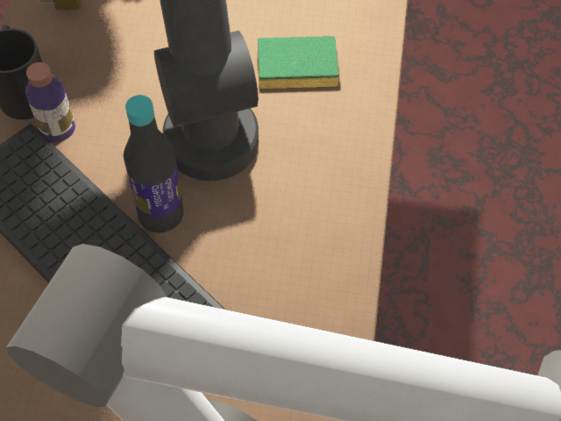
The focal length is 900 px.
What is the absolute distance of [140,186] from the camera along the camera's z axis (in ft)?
3.53

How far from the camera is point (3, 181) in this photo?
119.1cm

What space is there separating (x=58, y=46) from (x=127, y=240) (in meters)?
0.36

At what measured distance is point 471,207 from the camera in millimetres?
2112

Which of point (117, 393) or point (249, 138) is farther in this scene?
point (249, 138)

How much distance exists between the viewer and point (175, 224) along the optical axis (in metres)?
1.17

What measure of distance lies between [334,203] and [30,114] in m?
0.44

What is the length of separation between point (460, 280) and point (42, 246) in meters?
1.13

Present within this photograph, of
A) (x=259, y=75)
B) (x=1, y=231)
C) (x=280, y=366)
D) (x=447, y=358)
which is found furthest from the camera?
(x=259, y=75)

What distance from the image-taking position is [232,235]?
1170 mm

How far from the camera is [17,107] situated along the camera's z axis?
1.24 metres

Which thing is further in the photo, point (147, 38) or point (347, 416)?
point (147, 38)

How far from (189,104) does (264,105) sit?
8.42 inches

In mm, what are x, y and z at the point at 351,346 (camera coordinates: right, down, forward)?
(55, 104, 694)

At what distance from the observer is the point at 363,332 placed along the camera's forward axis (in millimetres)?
1104

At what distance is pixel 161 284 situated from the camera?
1118 millimetres

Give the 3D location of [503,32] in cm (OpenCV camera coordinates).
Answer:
(59.1, -47.0, 238.6)
